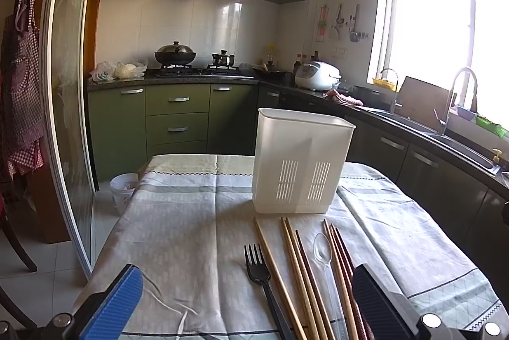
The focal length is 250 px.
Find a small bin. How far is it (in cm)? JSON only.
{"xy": [300, 148], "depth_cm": 35.2}
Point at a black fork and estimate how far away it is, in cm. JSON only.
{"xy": [259, 272], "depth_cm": 29.4}
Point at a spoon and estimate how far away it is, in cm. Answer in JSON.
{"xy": [320, 246], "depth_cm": 35.0}
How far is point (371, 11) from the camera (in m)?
1.328
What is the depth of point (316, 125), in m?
0.335
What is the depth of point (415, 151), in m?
0.874
